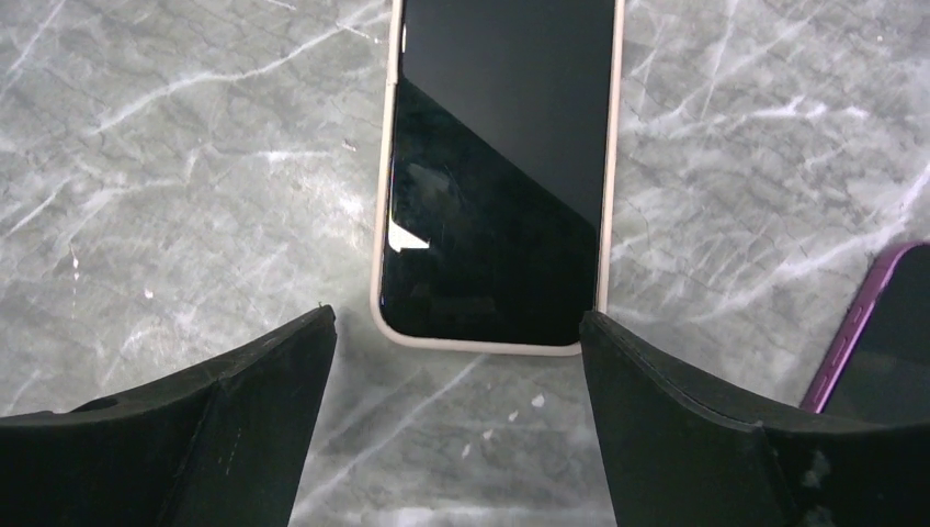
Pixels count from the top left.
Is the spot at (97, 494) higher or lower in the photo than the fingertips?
lower
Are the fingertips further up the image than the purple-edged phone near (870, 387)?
yes
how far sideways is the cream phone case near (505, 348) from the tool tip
1.6 cm right
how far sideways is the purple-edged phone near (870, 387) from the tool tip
13.9 cm right
